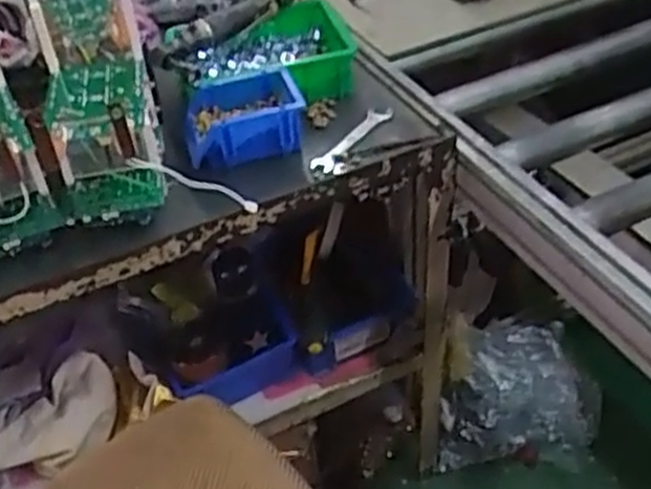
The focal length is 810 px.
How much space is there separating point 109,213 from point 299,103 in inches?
10.87

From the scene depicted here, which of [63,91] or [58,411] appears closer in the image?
[63,91]

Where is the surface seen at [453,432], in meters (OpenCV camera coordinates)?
(0.231, 0.340, 1.473)

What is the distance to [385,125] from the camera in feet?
3.440

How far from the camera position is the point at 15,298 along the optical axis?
85.5 centimetres

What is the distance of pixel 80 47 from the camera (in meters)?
1.035

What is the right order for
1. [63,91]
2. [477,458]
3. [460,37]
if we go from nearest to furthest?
[63,91] < [460,37] < [477,458]

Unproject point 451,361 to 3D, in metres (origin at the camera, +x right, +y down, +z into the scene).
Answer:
(0.230, 0.214, 1.490)

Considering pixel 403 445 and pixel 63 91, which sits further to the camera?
pixel 403 445

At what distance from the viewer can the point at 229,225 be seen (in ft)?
3.084

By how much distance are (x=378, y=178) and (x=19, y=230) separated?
0.431m

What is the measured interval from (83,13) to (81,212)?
1.100ft

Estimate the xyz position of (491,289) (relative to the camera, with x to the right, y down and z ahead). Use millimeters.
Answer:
(304, 82, 1500)

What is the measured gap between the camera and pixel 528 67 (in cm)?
119.4

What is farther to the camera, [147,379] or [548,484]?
[548,484]

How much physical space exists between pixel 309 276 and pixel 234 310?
233 millimetres

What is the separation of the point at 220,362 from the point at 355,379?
0.225 meters

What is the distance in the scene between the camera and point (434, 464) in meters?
1.477

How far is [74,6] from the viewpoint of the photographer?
1.099 m

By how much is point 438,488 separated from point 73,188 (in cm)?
88.7

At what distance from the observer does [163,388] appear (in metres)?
1.159

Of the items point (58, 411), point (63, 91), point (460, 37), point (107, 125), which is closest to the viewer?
point (107, 125)

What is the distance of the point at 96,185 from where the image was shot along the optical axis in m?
0.938
